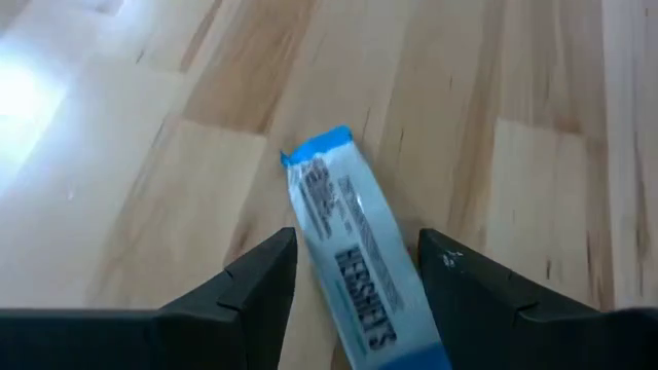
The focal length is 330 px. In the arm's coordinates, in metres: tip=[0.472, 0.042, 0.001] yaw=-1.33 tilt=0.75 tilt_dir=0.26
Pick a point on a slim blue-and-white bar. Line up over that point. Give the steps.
Slim blue-and-white bar: at (350, 258)
Spot straight below the gripper: (361, 245)
Offset right in the picture: about -0.004 m
Offset up in the picture: about -0.005 m
Picture right, in the arm's axes = (cos(yaw), sin(yaw)) = (cos(-1.33), sin(-1.33)) = (0.238, -0.971)
Picture up, in the arm's axes = (-sin(yaw), cos(yaw)) = (0.971, 0.238)
Move = offset right * picture right + offset up * picture up = -0.004 * (0.238, -0.971) + (-0.005) * (0.971, 0.238) = (-0.006, 0.003) m
New position = tip + move = (0.472, 0.042) + (-0.006, 0.003) = (0.466, 0.045) m
Length of the move = sqrt((-0.006)^2 + 0.003^2) = 0.007 m
Already lined up (within 0.02 m)? 0.007 < 0.02, so yes
